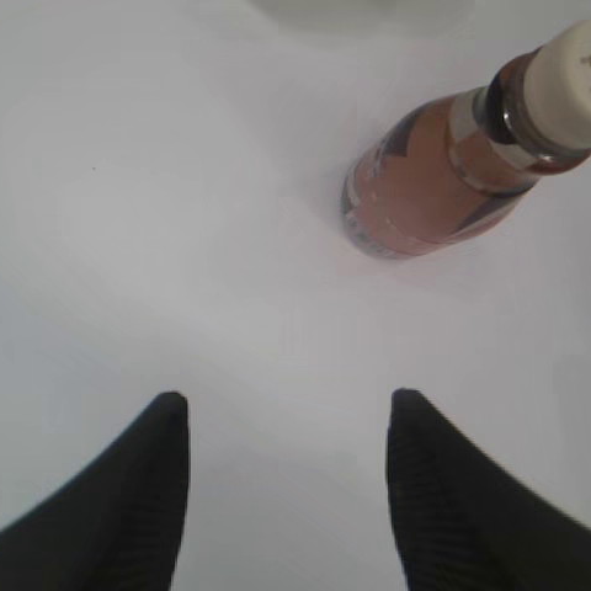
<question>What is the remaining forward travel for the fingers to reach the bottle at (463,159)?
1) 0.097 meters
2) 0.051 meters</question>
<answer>1</answer>
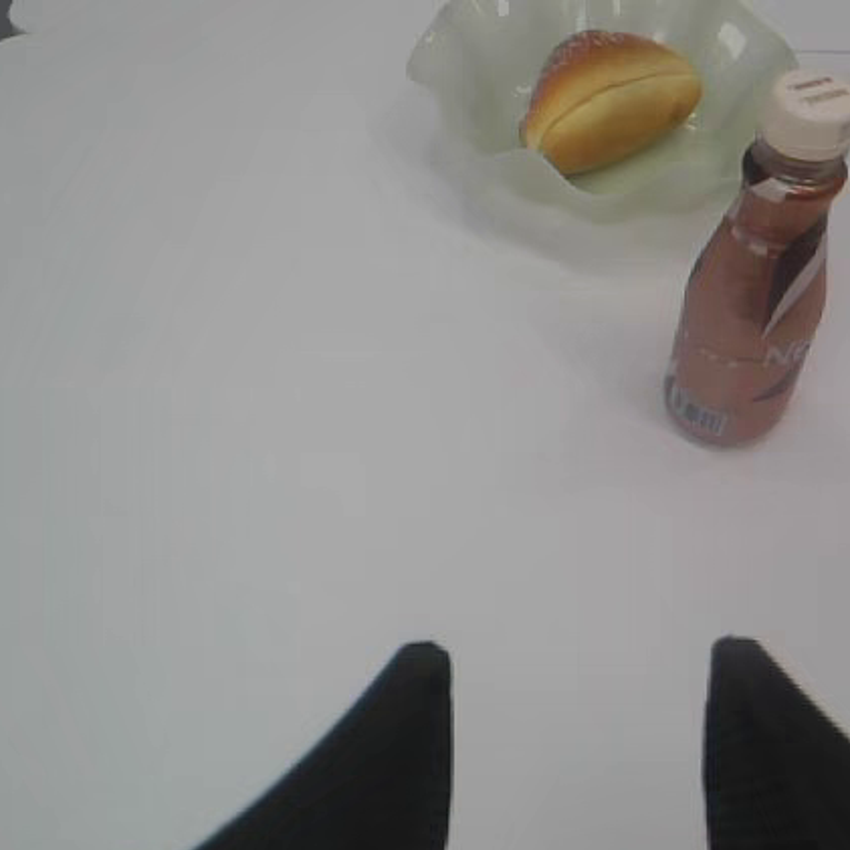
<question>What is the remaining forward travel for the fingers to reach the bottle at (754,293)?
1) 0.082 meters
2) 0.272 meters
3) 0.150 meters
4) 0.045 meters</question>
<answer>2</answer>
